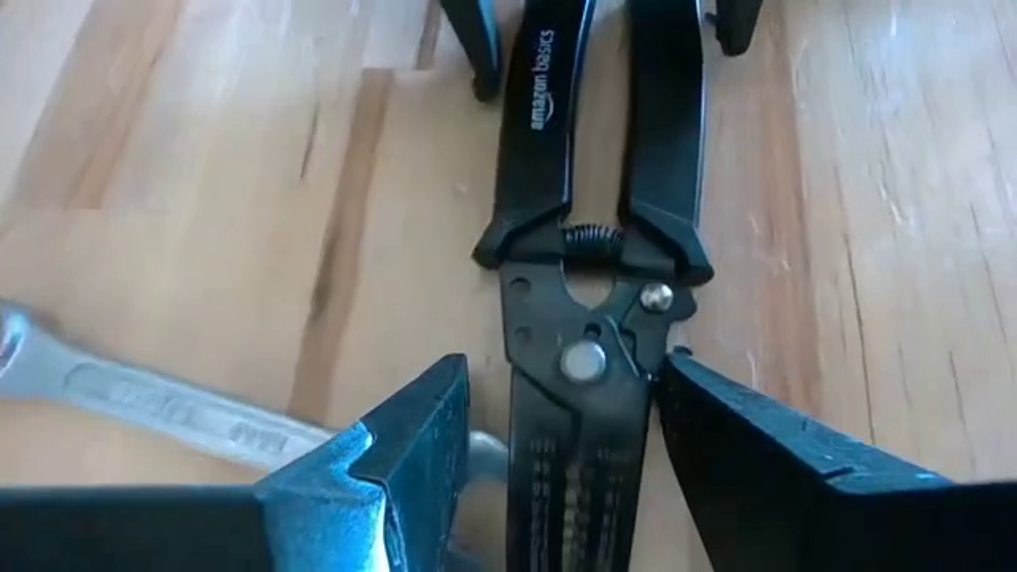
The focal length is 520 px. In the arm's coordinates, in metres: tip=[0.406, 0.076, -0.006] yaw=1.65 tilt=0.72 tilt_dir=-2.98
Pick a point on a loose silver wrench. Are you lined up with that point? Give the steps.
Loose silver wrench: pixel (145, 404)
Where the gripper would land, going straight down: (567, 375)
Error right in the image ≈ -0.096 m
Error up in the image ≈ -0.004 m
Image right, in the arm's axes = (cos(yaw), sin(yaw)) = (cos(1.65), sin(1.65)) = (-0.079, 0.997)
Image up, in the arm's axes = (-sin(yaw), cos(yaw)) = (-0.997, -0.079)
Move = error right · image right + error up · image up = -0.096 · (-0.079, 0.997) + (-0.004) · (-0.997, -0.079) = (0.012, -0.095) m
Goal = tip + move = (0.406, 0.076) + (0.012, -0.095) = (0.418, -0.019) m
Length of the move = √(0.012² + (-0.095)²) = 0.096 m
Lined up (within 0.02 m)? 0.096 ≥ 0.02, so no
